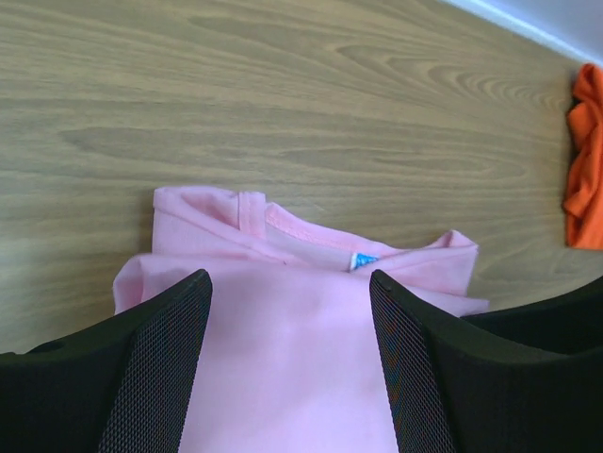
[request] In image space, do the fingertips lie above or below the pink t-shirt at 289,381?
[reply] above
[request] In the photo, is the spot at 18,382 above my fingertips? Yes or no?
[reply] no
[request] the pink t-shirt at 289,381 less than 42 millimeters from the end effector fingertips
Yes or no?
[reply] no
